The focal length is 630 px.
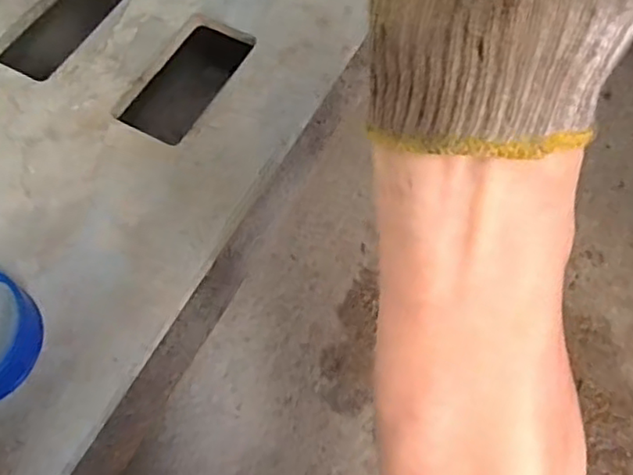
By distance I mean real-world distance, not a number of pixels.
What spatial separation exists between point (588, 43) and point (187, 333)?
35.1 centimetres

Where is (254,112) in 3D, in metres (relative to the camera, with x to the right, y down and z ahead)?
(-0.042, -0.084, 0.421)

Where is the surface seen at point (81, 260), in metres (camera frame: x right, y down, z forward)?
(-0.139, 0.014, 0.362)

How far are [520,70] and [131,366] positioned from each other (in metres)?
0.249

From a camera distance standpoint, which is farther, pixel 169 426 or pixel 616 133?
pixel 616 133

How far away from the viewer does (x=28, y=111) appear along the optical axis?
0.407m

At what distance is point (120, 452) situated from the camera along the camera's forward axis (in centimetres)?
41.5

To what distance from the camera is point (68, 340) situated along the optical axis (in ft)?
1.113

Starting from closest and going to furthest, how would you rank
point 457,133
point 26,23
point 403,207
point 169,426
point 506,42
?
point 506,42
point 457,133
point 403,207
point 26,23
point 169,426

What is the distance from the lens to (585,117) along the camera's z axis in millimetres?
199

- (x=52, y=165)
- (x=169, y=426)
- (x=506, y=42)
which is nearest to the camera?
(x=506, y=42)

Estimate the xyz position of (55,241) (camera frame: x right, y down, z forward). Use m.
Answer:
(-0.156, 0.002, 0.366)

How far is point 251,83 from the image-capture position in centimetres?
43.2

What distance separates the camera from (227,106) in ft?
1.388

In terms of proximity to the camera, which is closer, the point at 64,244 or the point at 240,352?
the point at 64,244

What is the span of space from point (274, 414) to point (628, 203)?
51.8 centimetres

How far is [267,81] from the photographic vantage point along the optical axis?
0.434m

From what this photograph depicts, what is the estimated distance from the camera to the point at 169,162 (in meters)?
0.398

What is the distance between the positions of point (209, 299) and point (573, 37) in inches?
13.66

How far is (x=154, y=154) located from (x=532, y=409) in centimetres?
26.7

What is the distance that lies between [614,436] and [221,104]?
1.877 ft

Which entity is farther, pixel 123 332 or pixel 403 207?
pixel 123 332

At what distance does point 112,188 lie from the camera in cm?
38.5
